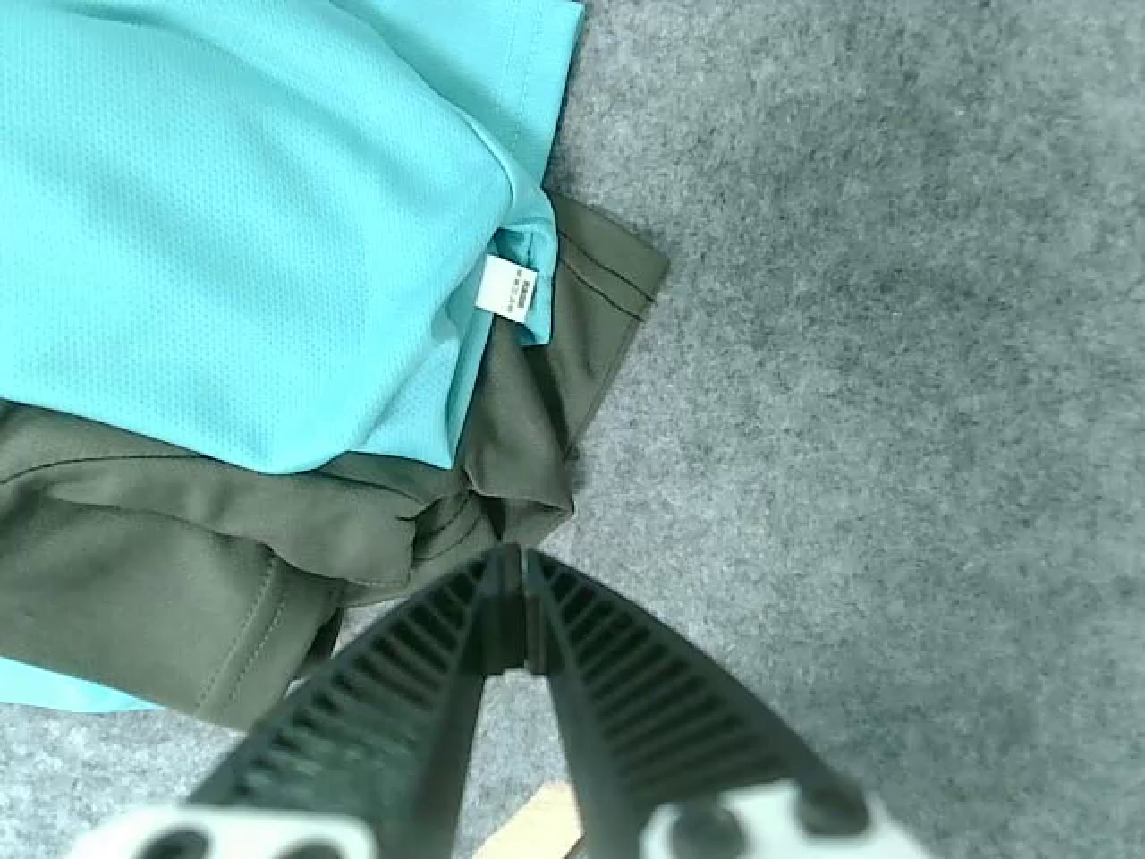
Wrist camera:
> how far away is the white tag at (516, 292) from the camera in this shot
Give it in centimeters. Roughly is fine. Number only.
19
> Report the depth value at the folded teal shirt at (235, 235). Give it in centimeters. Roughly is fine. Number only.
17
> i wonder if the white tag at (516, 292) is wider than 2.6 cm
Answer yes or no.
No.
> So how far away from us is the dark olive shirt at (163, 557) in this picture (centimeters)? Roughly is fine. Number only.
19
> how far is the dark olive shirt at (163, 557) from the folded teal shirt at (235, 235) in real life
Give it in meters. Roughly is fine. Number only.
0.08
